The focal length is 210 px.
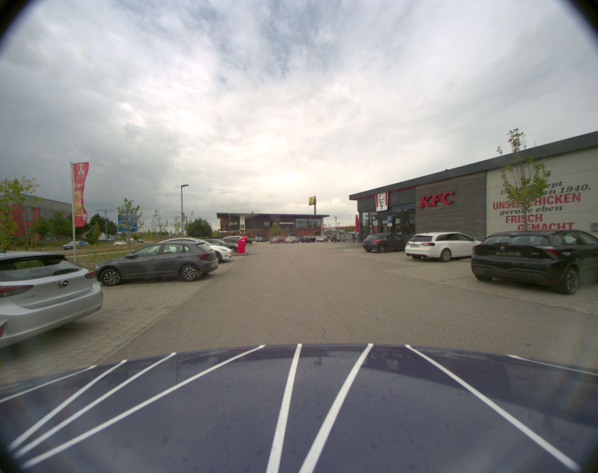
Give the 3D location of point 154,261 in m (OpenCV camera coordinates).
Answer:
(-5.02, 0.78, 7.25)

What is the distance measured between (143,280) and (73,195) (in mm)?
11638

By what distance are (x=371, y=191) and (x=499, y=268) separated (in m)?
20.2

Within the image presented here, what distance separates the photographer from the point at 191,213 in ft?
119

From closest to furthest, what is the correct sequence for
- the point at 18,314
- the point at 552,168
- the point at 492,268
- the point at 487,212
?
1. the point at 18,314
2. the point at 492,268
3. the point at 552,168
4. the point at 487,212

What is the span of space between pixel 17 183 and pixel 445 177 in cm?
2549

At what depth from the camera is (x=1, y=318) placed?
2615 millimetres

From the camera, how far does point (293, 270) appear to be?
9954 millimetres

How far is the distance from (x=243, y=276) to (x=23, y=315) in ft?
20.2

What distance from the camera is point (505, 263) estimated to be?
17.5 feet

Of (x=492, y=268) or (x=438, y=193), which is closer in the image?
(x=492, y=268)

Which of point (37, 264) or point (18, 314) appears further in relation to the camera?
point (37, 264)

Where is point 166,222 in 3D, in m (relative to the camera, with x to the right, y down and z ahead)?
(-15.25, -1.81, 24.05)

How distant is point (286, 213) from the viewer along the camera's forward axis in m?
75.6

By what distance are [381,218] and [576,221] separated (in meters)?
13.9

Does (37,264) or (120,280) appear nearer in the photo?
(37,264)

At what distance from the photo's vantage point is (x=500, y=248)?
5.37m

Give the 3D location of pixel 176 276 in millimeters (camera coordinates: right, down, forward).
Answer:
(-4612, 1384, 7836)

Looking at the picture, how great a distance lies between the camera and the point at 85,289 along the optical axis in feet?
12.2

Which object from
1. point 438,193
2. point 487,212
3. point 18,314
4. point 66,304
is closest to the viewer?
point 18,314

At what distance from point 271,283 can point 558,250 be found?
24.7 ft

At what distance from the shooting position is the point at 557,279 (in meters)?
4.63

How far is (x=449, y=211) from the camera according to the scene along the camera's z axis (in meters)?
16.4
